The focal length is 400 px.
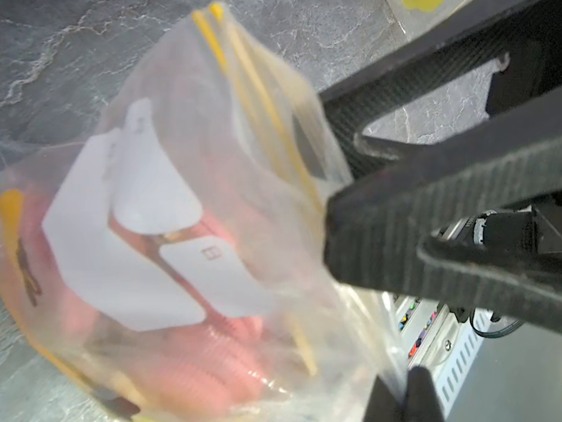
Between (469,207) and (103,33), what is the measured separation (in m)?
0.236

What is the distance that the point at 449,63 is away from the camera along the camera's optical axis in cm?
7.5

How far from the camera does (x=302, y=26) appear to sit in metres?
0.312

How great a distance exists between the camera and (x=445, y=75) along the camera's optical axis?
7.8cm

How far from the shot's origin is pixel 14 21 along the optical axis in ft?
0.724

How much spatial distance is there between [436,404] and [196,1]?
260 millimetres

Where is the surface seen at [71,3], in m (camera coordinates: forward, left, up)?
(0.233, 0.102, 0.100)

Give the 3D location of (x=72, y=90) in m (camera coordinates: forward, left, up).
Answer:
(0.233, 0.099, 0.058)

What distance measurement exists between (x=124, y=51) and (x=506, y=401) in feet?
1.692

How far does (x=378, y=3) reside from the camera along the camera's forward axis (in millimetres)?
365

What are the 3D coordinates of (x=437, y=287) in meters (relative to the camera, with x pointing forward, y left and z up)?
(0.064, -0.026, -0.012)

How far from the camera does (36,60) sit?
22.5 centimetres

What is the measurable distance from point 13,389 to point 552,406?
0.632 meters

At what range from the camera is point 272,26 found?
0.974ft

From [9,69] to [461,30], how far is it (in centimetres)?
21.5

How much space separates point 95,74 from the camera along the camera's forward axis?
238 mm

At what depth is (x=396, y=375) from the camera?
84 millimetres
